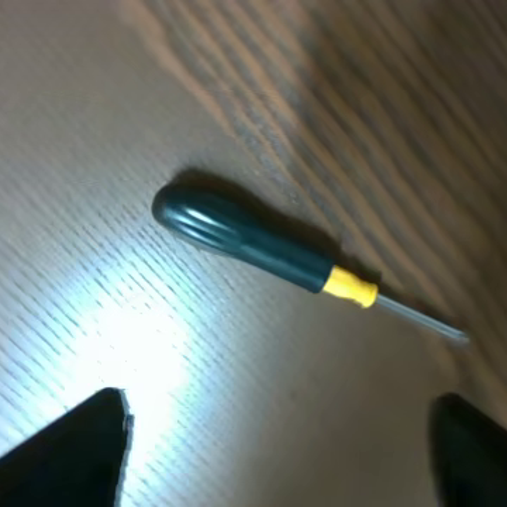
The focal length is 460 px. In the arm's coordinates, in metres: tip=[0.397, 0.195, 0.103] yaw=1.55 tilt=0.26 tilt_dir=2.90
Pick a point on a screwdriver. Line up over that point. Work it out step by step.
Screwdriver: at (211, 220)
Spot straight below the gripper: (266, 277)
Gap right in the picture ≈ -0.022 m
Gap up in the picture ≈ 0.028 m
Picture right, in the arm's axes = (cos(yaw), sin(yaw)) = (cos(1.55), sin(1.55)) = (0.021, 1.000)
Picture up, in the arm's axes = (-sin(yaw), cos(yaw)) = (-1.000, 0.021)
Move = gap right × picture right + gap up × picture up = -0.022 × (0.021, 1.000) + 0.028 × (-1.000, 0.021) = (-0.028, -0.021) m
Goal = tip + move = (0.397, 0.195) + (-0.028, -0.021) = (0.369, 0.174) m
Length of the move = √((-0.028)² + (-0.021)²) = 0.035 m
Lined up before the move (within 0.02 m)? 0.035 ≥ 0.02, so no
